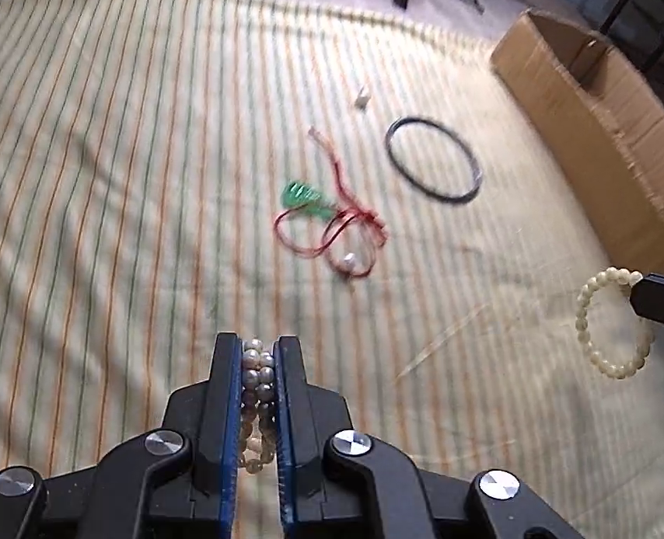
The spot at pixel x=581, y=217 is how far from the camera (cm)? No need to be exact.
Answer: 34 centimetres.
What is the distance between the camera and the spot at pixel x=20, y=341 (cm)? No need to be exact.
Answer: 16 centimetres.
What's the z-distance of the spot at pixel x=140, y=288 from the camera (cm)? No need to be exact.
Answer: 19 centimetres.
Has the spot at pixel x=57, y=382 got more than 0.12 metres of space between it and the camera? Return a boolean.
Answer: True
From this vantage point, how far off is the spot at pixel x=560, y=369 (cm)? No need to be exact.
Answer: 26 centimetres.
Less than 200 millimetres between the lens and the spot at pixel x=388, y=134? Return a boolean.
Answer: False
